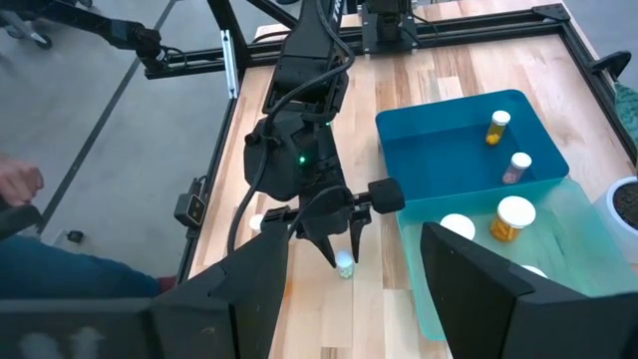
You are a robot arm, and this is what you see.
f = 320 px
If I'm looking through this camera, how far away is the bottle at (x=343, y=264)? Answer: 0.45 meters
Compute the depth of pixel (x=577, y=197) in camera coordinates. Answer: 0.44 meters
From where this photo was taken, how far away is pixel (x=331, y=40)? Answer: 0.34 meters
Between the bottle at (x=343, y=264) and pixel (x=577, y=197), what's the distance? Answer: 0.34 meters
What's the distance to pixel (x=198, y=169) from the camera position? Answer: 1.85 meters
